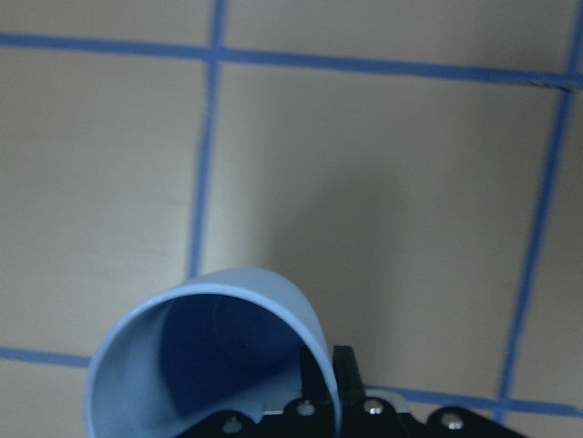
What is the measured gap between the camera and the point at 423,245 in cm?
29.0

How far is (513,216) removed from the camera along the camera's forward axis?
0.941 feet

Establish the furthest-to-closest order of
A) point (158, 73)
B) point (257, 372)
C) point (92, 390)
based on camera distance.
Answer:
point (158, 73)
point (257, 372)
point (92, 390)

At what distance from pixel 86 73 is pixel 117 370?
0.202m

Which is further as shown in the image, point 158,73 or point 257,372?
point 158,73

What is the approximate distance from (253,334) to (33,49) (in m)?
0.228

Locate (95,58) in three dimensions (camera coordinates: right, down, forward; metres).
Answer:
(-0.129, -0.102, 0.270)

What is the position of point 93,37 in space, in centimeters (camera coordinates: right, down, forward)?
(-12.9, -11.5, 26.8)

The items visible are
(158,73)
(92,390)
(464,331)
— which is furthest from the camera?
(464,331)

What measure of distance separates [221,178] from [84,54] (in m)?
0.117

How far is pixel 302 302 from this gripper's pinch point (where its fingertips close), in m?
0.036

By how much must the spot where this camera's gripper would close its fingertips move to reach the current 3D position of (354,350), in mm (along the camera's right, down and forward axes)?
(31, 37, 143)

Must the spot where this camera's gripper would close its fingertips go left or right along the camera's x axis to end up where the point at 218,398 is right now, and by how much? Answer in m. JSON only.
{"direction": "left", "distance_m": 0.050}

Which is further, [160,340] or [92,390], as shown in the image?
[160,340]

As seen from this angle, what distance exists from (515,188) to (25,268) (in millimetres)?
341

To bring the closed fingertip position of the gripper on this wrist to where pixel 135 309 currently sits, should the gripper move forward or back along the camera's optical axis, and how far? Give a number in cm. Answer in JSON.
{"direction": "back", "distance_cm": 2.6}

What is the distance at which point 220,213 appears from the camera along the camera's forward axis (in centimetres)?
28.6

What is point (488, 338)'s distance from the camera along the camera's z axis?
0.302 metres

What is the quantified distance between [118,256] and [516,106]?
0.285 m

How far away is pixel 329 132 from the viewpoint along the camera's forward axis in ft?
0.909

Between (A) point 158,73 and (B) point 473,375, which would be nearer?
(A) point 158,73

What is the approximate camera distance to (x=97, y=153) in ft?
0.921

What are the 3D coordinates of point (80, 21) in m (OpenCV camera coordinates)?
(-0.136, -0.125, 0.266)

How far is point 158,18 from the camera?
0.266 metres

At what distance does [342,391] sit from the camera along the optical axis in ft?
0.412

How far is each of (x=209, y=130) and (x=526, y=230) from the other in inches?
8.86

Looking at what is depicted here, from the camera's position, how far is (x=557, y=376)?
0.307 metres
